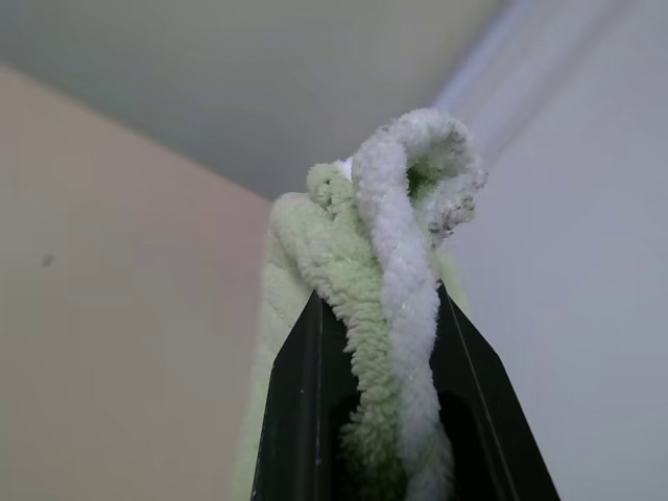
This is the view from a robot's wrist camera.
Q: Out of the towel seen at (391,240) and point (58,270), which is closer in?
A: towel seen at (391,240)
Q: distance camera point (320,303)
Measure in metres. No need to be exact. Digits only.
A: 0.07
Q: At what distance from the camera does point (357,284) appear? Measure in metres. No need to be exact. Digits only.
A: 0.07
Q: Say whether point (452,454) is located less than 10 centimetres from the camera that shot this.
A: yes
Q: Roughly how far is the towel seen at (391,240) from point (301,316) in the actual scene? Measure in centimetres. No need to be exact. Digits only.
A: 2
